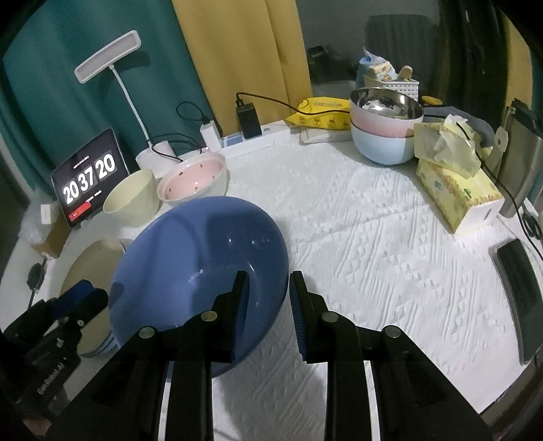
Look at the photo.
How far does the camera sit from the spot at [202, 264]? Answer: 212 millimeters
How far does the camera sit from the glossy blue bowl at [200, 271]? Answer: 212 millimeters
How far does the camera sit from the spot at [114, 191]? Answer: 333 millimeters
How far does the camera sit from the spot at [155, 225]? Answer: 193 millimeters
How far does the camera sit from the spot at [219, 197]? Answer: 191 millimeters
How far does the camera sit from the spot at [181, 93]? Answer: 380 millimeters
